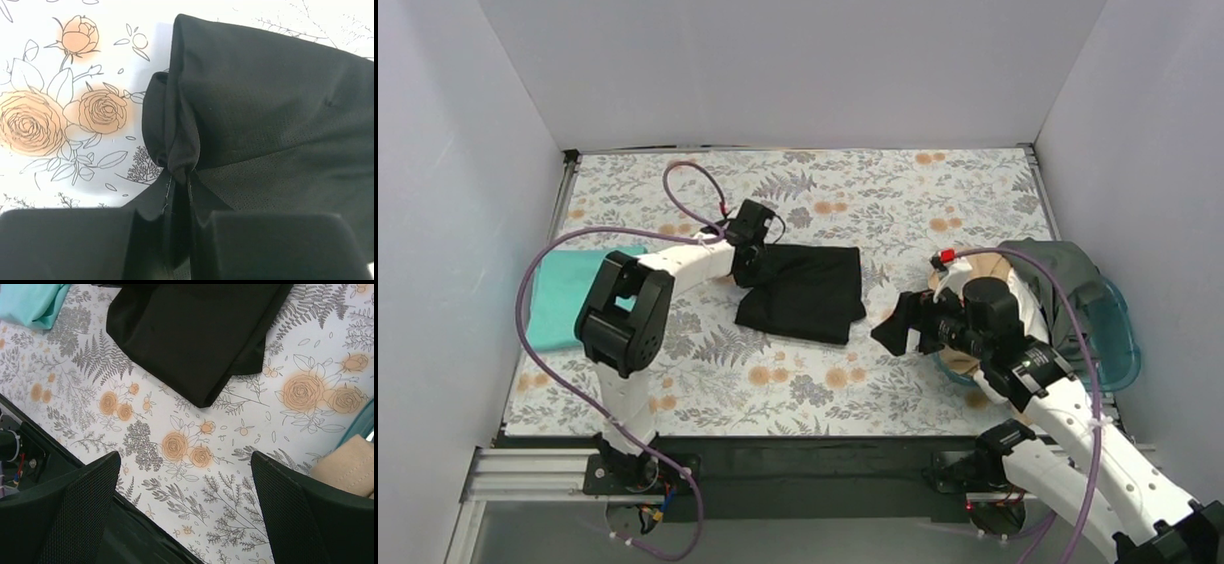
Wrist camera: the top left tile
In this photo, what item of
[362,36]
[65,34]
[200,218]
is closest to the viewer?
[200,218]

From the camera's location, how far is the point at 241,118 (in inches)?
5.48

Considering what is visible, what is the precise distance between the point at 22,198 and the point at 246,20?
169mm

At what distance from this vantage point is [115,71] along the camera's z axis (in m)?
0.122

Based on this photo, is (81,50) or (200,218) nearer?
(200,218)

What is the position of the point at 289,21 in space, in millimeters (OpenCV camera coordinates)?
(61, -68, 128)

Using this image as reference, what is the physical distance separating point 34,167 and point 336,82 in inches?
7.64

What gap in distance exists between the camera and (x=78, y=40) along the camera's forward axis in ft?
0.372

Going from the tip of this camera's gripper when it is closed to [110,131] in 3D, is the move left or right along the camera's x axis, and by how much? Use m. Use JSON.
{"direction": "left", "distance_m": 0.041}

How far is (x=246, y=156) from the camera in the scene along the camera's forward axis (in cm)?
15.1

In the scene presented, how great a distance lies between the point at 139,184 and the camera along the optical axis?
0.498 feet

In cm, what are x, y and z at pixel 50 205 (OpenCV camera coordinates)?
(-8.5, 4.0, 14.6)

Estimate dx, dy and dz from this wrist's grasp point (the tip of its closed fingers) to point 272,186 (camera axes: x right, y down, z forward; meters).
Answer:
(0.065, 0.013, 0.012)

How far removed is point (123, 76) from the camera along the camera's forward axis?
0.124m

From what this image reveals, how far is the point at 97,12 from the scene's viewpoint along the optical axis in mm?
110

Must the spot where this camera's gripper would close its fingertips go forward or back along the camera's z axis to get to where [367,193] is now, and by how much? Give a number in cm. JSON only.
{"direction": "forward", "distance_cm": 2.9}

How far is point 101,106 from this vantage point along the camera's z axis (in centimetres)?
12.8

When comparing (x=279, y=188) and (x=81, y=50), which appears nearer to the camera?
(x=81, y=50)

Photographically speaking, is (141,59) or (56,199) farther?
(56,199)

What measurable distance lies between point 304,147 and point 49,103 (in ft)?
0.528

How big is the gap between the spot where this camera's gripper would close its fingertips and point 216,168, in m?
0.025

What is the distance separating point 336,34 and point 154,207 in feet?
0.477

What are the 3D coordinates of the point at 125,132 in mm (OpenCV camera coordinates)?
(-34, -6, 136)

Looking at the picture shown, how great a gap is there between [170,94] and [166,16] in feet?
0.130

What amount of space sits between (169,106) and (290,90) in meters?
0.075

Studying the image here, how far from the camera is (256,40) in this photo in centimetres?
12.8

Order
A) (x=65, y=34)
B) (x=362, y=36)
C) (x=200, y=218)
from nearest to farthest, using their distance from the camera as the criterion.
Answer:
(x=200, y=218) < (x=65, y=34) < (x=362, y=36)
